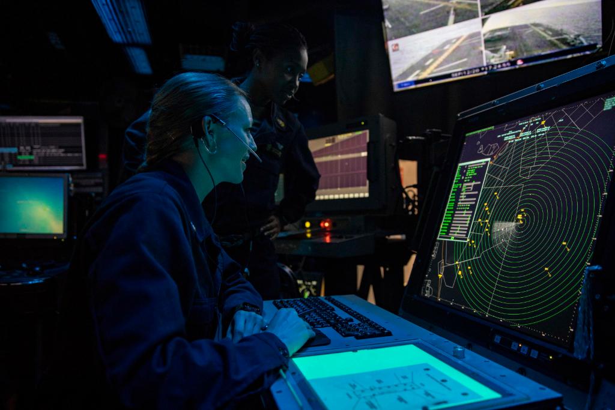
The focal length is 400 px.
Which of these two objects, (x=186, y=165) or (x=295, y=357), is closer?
(x=295, y=357)

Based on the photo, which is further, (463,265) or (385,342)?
(463,265)

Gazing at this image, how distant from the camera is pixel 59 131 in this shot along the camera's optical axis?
3.57m

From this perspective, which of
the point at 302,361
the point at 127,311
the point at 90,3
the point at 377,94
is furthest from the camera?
the point at 90,3

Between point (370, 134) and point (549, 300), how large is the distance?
5.45 ft

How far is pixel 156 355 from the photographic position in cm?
52

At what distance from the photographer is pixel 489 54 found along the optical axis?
1.76m

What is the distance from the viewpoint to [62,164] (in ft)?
11.8

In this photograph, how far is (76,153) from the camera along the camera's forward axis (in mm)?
3619

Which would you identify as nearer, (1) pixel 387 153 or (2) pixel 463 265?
(2) pixel 463 265

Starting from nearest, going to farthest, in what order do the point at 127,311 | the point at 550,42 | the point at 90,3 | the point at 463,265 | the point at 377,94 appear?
the point at 127,311
the point at 463,265
the point at 550,42
the point at 377,94
the point at 90,3

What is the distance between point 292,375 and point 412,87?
5.76ft

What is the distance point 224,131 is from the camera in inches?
36.8

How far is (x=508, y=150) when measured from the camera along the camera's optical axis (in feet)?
2.77

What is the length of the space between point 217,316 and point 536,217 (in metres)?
0.68

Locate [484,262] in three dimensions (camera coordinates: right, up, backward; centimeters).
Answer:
(35, -11, -80)

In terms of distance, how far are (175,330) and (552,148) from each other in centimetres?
71

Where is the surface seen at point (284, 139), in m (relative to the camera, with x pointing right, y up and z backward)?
(-0.11, 0.31, -1.91)

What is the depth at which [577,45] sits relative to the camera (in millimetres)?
1536

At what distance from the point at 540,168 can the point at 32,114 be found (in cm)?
466

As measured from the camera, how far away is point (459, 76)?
6.12 ft

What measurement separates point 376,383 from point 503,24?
1708 millimetres

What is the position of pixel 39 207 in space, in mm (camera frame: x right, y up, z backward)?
(-2054, -18, -3102)
